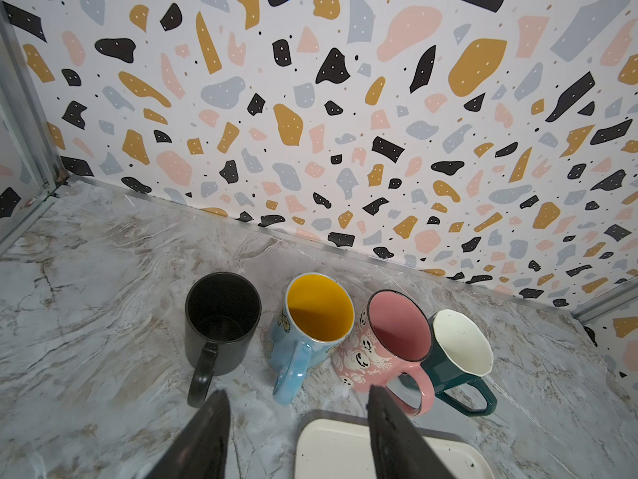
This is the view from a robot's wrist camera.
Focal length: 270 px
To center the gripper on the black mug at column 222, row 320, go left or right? left
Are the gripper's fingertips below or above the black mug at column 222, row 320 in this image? below
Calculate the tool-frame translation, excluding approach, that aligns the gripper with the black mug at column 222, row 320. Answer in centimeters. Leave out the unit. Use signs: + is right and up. [-10.4, -15.9]
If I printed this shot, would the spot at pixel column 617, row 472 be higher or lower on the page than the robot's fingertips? lower
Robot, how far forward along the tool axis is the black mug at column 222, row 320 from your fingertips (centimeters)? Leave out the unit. 23.3
